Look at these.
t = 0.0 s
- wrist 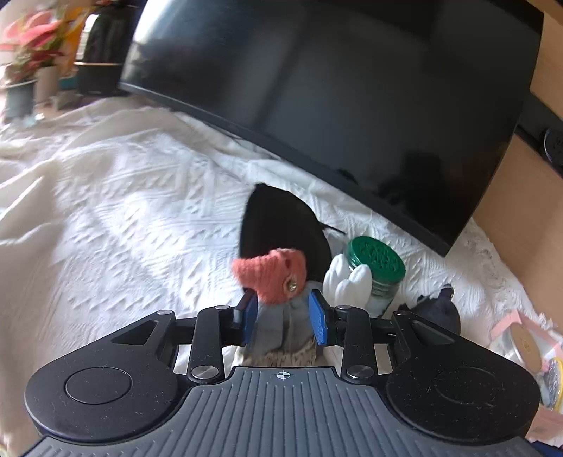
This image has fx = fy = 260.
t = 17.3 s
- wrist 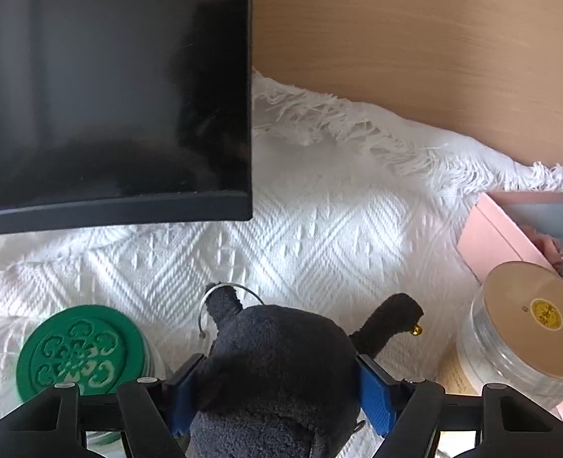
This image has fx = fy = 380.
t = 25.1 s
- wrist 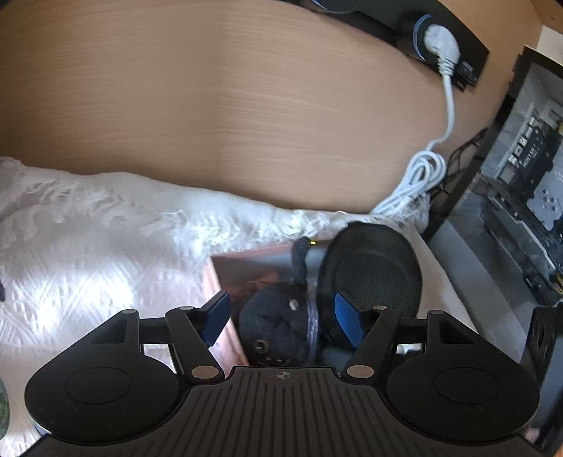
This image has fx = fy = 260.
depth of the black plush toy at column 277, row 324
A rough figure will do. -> around 192 mm
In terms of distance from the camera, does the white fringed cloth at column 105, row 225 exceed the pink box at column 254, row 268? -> no
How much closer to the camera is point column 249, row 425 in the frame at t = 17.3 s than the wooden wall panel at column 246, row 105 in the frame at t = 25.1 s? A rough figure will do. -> 129 mm
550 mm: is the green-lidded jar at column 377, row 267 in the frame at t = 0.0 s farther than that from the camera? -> no
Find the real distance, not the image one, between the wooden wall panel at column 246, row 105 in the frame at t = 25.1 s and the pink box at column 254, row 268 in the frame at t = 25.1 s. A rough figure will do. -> around 168 mm
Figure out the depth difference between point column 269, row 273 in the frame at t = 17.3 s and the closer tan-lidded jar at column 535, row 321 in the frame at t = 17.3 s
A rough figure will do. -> around 125 mm
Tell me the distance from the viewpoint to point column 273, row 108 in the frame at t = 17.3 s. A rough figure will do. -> around 268 mm
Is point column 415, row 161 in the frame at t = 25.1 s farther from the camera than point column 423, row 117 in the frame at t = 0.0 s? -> yes
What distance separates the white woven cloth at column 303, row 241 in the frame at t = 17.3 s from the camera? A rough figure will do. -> around 269 mm
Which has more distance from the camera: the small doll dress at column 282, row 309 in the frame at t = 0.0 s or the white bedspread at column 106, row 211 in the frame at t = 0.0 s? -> the white bedspread
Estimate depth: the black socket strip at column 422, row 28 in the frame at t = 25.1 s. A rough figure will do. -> around 173 mm
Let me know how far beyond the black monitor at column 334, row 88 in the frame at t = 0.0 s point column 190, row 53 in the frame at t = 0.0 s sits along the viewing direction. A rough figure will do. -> around 73 mm
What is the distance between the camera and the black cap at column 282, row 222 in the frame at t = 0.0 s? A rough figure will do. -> around 218 mm
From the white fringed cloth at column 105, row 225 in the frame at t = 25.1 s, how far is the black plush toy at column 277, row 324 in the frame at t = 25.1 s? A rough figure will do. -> around 182 mm
